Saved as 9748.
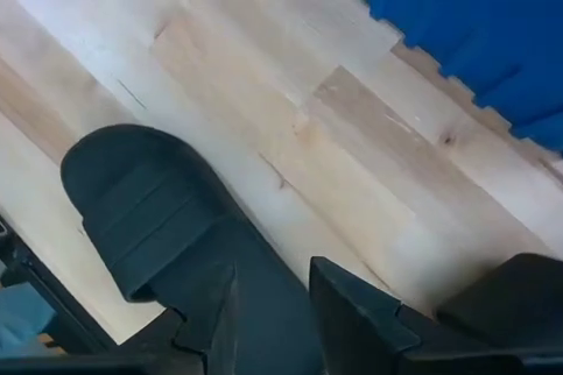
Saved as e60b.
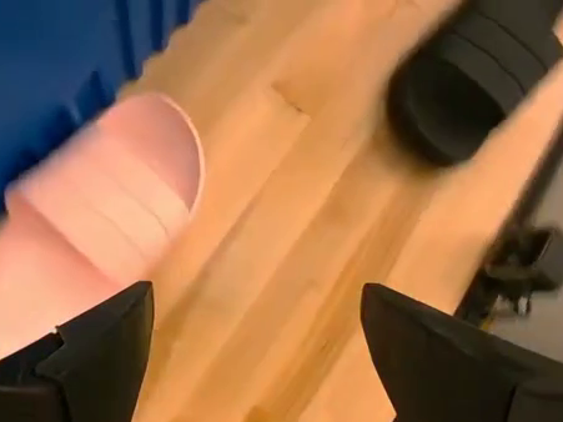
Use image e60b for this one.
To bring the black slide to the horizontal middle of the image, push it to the left.
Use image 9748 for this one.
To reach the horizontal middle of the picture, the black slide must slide right.
